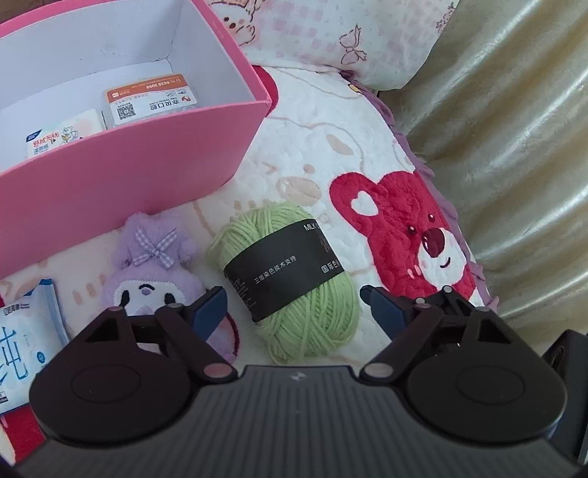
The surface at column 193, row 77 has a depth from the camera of 22.4 centimeters.
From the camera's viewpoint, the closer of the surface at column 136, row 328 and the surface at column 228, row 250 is the surface at column 136, row 328.
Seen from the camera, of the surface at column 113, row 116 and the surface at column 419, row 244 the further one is the surface at column 419, row 244.
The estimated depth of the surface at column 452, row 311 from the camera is 17.4 centimeters.
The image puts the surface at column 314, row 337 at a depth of 15.5 centimeters.
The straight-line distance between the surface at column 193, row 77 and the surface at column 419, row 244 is 31.4 centimeters.
